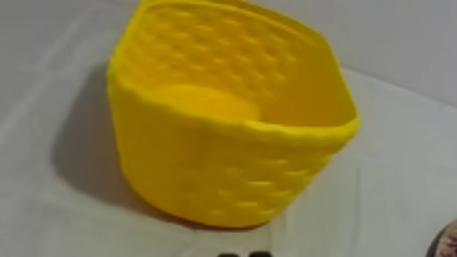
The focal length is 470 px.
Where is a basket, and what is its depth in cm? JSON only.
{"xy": [211, 47], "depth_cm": 50.9}
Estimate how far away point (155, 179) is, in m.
0.356
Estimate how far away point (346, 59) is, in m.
0.723
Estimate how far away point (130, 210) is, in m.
0.387
